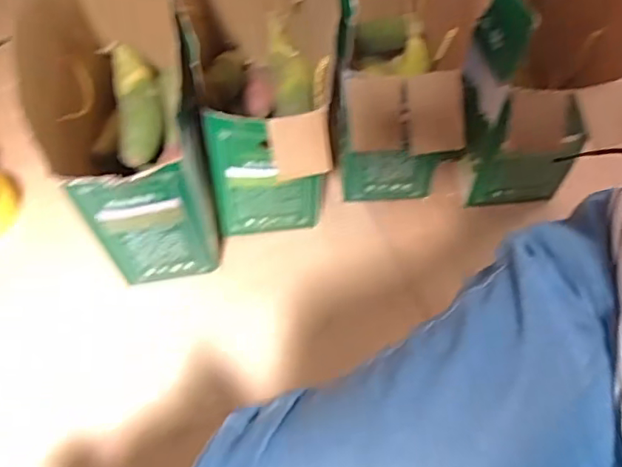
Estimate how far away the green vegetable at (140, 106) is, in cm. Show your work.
Endpoints: (129, 45), (139, 168)
Physical size ≈ 18.1 cm
Size in pixels = sqrt((139 - 129)^2 + (168 - 45)^2) = 123 px
Focal length ≈ 560 px
Depth = focal length * physical size / size in pixels = 560 * 18.1 / 123 = 82.4 cm
